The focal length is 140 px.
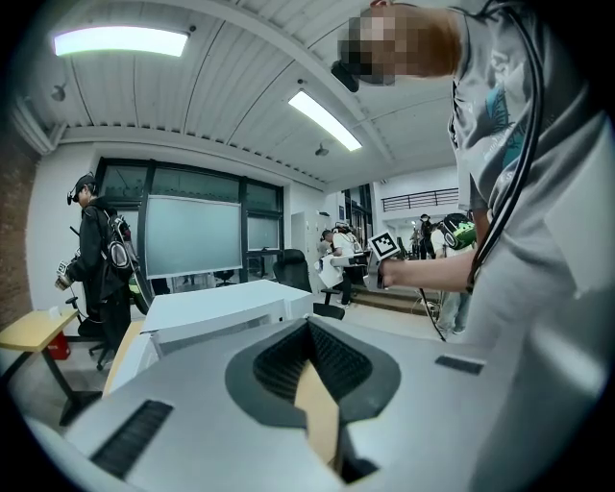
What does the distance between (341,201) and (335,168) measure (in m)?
1.66

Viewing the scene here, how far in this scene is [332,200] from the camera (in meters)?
4.32

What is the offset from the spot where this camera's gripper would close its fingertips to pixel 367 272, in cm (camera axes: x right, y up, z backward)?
(15.5, -1.8, -26.5)

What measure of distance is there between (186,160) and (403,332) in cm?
415.9

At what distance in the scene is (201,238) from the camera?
2145 millimetres

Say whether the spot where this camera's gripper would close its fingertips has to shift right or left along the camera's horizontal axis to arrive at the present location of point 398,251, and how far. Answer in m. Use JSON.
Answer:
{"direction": "right", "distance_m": 0.226}

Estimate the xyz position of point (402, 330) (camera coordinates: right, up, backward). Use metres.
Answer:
(1.306, -1.163, -1.634)

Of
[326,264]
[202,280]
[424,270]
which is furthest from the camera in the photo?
[202,280]

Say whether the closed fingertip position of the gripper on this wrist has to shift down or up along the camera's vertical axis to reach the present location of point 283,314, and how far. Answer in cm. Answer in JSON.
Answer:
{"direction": "down", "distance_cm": 15.3}

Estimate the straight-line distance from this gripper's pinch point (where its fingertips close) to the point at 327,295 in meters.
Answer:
1.76

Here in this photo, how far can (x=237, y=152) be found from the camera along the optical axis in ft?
7.06

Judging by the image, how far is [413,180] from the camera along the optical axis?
529.1 cm

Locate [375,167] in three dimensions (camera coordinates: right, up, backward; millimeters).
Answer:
(1566, 1835, -2950)

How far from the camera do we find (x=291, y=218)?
307.9cm

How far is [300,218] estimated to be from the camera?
2904mm

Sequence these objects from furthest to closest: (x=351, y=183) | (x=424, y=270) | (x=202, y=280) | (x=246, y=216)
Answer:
(x=351, y=183)
(x=246, y=216)
(x=202, y=280)
(x=424, y=270)

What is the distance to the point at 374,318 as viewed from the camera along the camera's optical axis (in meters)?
2.04

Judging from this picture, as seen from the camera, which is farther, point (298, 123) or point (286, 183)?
point (286, 183)

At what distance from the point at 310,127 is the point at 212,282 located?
305.5 centimetres

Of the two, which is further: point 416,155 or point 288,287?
point 416,155

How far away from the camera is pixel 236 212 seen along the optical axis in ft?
8.56

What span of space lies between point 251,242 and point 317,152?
2.04 m

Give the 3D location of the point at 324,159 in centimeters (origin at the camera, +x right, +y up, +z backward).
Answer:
(34.1, 180.1, -274.1)

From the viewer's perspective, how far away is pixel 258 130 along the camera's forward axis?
69.91 inches

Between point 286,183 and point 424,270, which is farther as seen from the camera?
point 286,183

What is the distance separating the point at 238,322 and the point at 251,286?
237 millimetres

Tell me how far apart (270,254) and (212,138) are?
2426 mm
